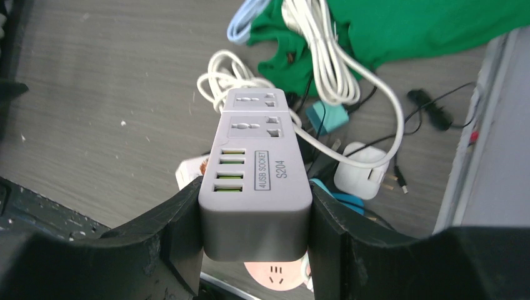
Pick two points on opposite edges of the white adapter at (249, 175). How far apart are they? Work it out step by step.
Physical size ≈ 4.9 cm
Edge pixels: (204, 175), (305, 175)
Size in pixels = 305 - 204 = 101 px
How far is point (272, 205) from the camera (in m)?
0.11
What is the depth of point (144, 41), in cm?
48.1
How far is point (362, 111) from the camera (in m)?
0.36
